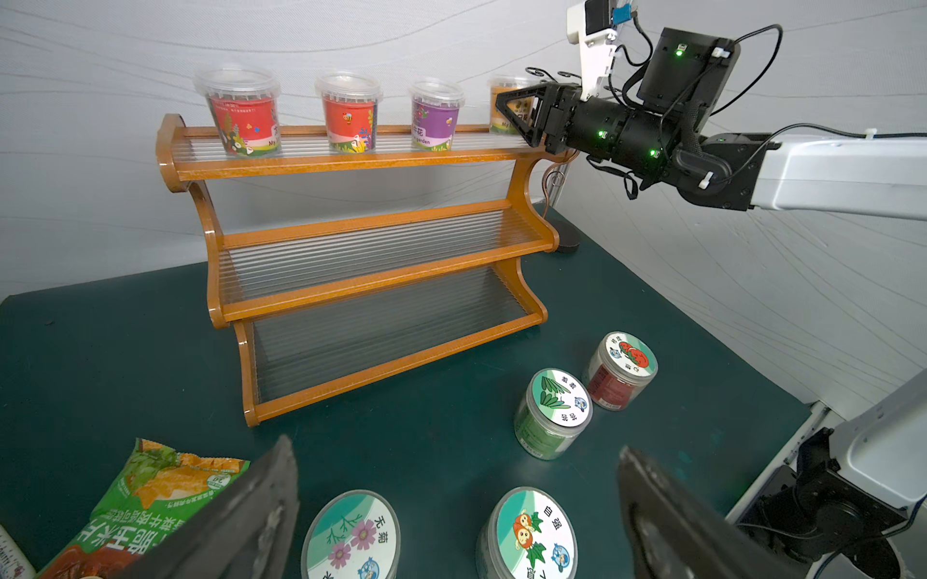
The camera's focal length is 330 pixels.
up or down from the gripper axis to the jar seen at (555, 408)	down
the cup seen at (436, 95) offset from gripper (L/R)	left by 24 millimeters
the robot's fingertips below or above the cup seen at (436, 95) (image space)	below
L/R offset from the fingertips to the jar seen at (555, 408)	right by 122 millimeters
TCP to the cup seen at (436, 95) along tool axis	355 millimeters
